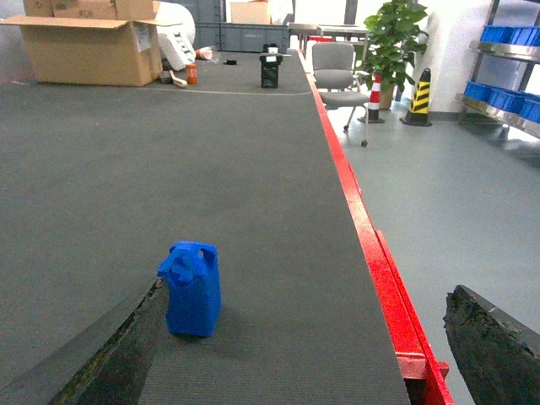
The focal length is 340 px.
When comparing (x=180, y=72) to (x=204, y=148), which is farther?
(x=180, y=72)

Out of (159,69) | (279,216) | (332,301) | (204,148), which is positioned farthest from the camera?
(159,69)

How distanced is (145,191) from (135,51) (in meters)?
1.011

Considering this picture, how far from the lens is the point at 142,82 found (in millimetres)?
1432

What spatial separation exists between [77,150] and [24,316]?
537 millimetres

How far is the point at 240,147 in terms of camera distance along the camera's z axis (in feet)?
2.761

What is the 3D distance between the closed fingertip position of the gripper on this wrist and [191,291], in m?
0.228

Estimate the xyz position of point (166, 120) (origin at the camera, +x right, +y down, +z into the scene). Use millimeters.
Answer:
(-333, -272, 1018)

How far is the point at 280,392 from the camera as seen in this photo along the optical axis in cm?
29.2

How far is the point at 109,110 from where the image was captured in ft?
3.564

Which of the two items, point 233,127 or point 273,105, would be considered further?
point 273,105

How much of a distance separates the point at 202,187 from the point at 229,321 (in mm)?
336

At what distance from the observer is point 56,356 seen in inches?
2.57

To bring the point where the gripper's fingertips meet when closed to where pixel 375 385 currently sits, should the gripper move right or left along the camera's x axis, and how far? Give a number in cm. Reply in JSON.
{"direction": "right", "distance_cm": 7.9}

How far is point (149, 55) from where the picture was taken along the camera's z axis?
1.486m

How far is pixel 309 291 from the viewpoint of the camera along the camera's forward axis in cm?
40.0

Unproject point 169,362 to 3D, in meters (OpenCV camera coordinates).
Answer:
(-0.101, 0.143, 0.314)

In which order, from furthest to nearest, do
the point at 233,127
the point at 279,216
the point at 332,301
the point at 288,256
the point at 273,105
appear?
1. the point at 273,105
2. the point at 233,127
3. the point at 279,216
4. the point at 288,256
5. the point at 332,301

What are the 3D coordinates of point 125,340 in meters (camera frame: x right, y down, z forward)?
(-0.034, 0.029, 0.074)

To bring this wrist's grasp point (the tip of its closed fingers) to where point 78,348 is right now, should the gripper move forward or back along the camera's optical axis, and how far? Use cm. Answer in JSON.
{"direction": "back", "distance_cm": 3.3}

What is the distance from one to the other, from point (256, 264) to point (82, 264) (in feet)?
0.735

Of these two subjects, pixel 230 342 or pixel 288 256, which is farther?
pixel 288 256

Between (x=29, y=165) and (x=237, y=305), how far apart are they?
61.0 cm

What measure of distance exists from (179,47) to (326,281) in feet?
5.886

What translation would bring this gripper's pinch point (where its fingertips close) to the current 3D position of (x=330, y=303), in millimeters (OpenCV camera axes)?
(52, 84, 283)

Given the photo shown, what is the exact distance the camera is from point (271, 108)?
1175mm

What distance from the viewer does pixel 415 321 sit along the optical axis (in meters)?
0.361
